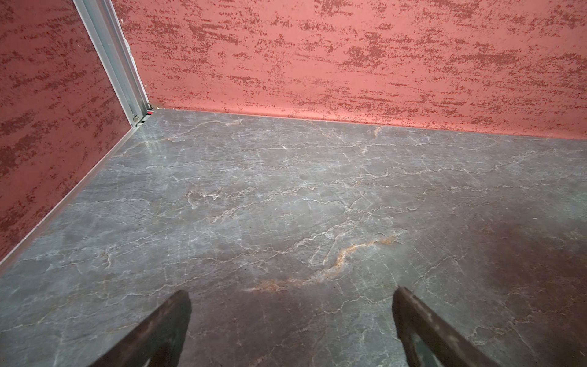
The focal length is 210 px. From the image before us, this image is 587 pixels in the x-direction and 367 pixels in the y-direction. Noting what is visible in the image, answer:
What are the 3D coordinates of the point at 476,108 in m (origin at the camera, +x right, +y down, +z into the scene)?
(0.393, -0.147, 0.436)

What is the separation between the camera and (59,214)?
221 mm

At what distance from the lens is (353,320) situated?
0.176 metres

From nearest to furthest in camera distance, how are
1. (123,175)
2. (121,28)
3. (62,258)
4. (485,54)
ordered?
(62,258), (123,175), (121,28), (485,54)

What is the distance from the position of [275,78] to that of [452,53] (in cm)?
32.2

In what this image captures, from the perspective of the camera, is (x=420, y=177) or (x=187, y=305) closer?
(x=187, y=305)

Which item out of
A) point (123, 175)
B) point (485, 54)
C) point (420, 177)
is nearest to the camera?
point (123, 175)

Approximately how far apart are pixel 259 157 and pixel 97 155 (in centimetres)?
27.8

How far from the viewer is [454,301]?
19.4 cm

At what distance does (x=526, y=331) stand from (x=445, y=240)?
0.289 ft

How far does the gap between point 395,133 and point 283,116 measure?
22.5 centimetres

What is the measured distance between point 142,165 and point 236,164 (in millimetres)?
125

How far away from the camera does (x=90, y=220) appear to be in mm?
219

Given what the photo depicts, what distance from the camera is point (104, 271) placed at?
7.30 inches

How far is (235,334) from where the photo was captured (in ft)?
0.531

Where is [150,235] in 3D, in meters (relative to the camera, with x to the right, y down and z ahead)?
(-0.146, 0.052, 0.213)

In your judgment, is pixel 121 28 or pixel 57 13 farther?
pixel 121 28

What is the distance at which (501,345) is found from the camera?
0.566ft

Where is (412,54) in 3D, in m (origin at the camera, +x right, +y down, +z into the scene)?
(0.218, -0.214, 0.368)

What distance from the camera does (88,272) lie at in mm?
184

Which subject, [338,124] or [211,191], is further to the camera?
[338,124]

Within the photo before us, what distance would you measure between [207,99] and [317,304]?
1.327 ft

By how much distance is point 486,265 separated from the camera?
223mm
